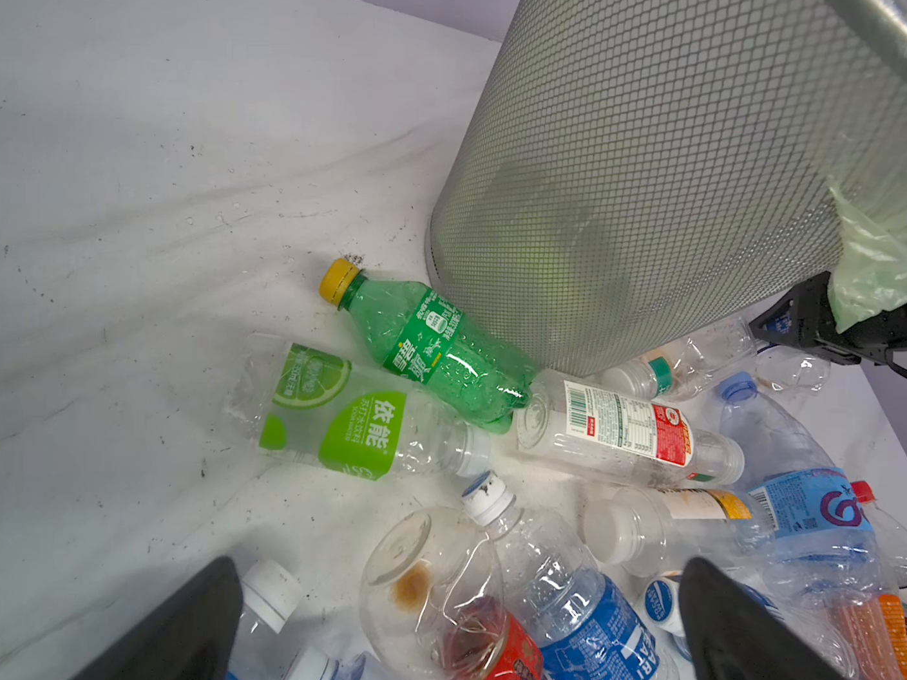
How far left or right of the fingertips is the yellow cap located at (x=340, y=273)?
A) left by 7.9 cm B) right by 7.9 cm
A
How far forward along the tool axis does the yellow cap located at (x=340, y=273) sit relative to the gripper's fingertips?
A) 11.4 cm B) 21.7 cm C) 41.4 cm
B
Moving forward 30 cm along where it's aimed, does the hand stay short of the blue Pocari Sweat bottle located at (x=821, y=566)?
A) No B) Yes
A
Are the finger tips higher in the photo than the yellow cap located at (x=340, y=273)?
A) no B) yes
A
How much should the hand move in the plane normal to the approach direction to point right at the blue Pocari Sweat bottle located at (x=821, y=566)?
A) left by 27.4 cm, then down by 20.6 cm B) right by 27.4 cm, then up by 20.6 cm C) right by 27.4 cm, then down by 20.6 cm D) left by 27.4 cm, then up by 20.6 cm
C
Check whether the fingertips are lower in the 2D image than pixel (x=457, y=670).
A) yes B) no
B
